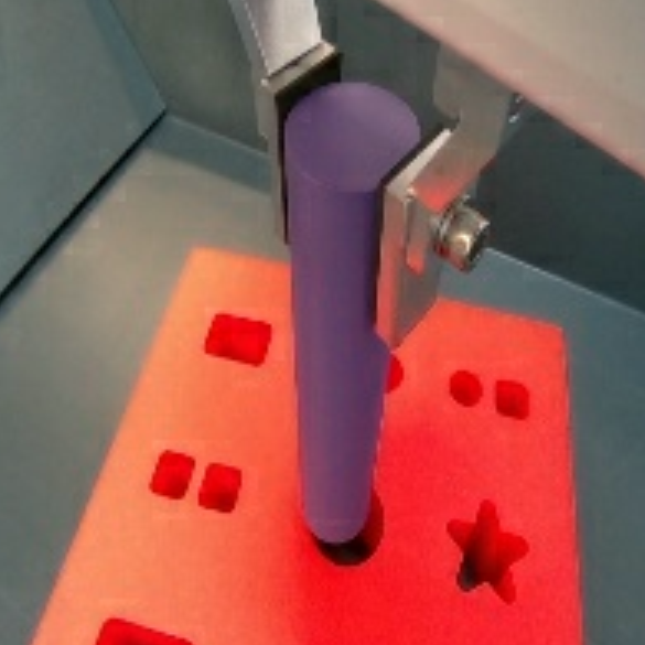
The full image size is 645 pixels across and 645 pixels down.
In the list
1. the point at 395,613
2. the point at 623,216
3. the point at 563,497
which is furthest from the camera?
the point at 623,216

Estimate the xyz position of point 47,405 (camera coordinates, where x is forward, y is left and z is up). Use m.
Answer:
(0.328, 0.175, -0.040)

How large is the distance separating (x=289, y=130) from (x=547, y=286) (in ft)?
1.035

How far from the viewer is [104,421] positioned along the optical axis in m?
0.323

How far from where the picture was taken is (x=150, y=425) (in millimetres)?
266

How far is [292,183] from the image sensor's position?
0.407 feet

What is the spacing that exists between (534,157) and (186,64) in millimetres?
290

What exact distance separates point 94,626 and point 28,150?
0.299 m

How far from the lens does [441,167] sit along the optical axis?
111mm

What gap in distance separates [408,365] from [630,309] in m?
0.201

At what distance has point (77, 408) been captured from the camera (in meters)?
0.327

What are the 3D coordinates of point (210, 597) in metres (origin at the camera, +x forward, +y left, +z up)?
(0.223, 0.050, -0.091)

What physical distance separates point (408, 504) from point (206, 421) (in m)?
0.108

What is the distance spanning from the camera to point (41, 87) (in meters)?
0.416

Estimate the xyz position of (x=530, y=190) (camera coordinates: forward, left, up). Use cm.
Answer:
(36.8, -14.8, 7.0)

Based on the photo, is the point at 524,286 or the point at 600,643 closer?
the point at 600,643

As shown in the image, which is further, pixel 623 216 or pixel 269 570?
pixel 623 216

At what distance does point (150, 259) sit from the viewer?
39.3 cm

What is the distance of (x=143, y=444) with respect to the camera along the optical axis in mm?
261

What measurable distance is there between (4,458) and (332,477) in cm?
23.0

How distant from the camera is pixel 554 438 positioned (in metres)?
0.265

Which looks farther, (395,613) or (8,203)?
(8,203)

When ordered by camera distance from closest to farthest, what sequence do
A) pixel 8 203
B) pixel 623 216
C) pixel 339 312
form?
1. pixel 339 312
2. pixel 623 216
3. pixel 8 203
